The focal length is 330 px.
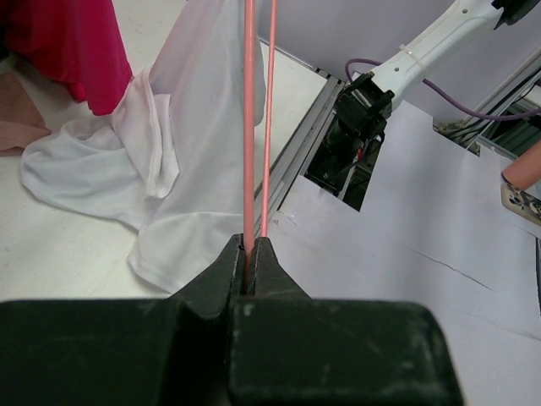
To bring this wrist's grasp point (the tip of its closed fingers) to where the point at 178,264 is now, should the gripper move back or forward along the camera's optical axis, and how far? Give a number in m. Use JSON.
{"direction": "forward", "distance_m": 0.268}

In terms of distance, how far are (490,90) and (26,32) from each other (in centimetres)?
85.4

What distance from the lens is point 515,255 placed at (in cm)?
63.9

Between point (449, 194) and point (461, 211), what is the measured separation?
4.1 cm

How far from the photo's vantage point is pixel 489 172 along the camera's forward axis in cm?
75.8

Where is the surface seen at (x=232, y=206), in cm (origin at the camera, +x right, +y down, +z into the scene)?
(-4.1, 0.1, 42.5)

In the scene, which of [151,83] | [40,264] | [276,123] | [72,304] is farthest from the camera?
[276,123]

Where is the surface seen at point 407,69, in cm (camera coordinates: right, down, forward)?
(21.6, -20.5, 49.5)

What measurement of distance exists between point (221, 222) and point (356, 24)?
0.573 metres

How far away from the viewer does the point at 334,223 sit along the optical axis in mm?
542

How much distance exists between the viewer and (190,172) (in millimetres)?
407

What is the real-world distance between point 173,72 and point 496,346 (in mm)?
632

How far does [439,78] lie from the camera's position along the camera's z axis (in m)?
0.735

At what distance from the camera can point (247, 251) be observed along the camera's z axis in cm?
12.2

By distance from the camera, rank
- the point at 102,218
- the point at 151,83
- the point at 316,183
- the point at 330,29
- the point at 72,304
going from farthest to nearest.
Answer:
the point at 330,29 > the point at 316,183 > the point at 151,83 > the point at 102,218 > the point at 72,304

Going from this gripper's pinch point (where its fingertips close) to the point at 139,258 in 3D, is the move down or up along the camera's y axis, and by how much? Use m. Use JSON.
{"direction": "down", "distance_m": 0.049}

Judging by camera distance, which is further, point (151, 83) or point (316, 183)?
point (316, 183)

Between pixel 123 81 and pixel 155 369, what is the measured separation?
42.2cm

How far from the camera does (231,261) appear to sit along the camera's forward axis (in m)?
0.108

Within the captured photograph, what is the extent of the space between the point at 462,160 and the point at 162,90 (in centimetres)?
66.4

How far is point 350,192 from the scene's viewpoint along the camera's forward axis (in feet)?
1.951

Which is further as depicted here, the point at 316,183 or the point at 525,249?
the point at 525,249

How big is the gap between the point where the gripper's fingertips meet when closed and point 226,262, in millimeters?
42

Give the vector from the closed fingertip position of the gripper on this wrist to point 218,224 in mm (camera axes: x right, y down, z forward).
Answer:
(-53, 7, 277)

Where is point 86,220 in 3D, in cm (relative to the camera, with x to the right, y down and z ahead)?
(-22.7, 1.8, 42.2)

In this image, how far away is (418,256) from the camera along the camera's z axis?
0.567 metres

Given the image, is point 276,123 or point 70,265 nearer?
point 70,265
